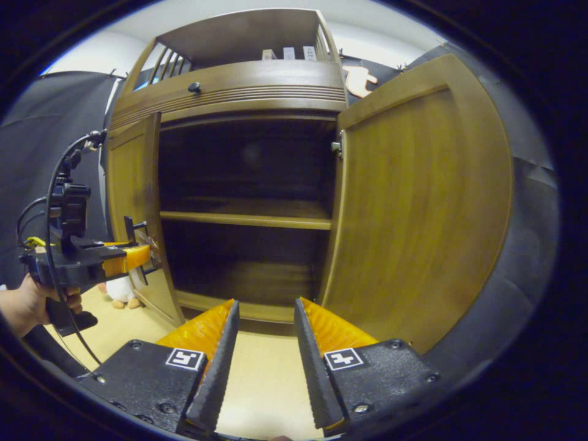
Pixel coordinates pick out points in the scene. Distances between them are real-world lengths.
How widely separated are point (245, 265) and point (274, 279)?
0.421 ft

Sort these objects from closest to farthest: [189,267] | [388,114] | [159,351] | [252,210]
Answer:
[159,351]
[388,114]
[252,210]
[189,267]

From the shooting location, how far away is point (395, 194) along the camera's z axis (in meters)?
0.179

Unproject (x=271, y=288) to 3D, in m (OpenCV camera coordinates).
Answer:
(-0.058, 0.214, 0.514)

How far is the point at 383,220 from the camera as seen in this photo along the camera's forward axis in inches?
7.98

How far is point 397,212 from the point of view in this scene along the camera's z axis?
17.8 centimetres

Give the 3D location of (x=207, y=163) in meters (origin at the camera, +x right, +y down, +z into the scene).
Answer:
(-0.272, -0.211, 0.566)

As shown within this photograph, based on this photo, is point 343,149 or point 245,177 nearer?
point 343,149

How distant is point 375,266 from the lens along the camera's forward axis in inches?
8.46

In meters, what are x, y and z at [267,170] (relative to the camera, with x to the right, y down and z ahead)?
(-0.078, -0.173, 0.577)

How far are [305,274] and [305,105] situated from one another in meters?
0.512

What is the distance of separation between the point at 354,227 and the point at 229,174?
18.02 inches

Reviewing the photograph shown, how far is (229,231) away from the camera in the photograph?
63.2 centimetres

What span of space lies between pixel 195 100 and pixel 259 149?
0.969ft

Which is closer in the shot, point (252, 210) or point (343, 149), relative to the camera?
point (343, 149)

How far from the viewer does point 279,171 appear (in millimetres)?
577

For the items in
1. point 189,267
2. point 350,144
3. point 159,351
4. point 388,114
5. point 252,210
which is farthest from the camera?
point 189,267

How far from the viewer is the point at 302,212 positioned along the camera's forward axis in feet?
1.368

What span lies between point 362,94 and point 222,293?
1.200 m

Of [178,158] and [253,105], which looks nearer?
[253,105]

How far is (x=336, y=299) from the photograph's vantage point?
312mm

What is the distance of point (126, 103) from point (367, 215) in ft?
1.951

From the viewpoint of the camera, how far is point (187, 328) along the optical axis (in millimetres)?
88
